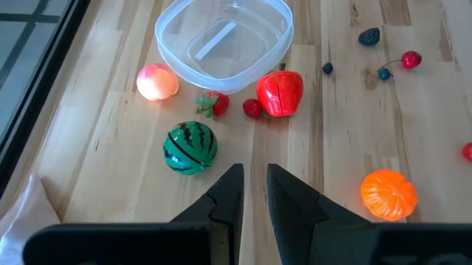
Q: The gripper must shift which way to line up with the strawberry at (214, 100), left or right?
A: left
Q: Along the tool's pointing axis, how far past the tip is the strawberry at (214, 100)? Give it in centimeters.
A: roughly 20.3 cm
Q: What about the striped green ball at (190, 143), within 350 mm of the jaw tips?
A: yes
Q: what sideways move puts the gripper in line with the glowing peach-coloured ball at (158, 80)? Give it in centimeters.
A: left: 11.4 cm
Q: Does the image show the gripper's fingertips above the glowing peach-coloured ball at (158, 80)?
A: no
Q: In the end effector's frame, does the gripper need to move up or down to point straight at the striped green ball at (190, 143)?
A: down
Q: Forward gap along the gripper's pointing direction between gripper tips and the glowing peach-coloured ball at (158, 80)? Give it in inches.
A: roughly 8.5 in
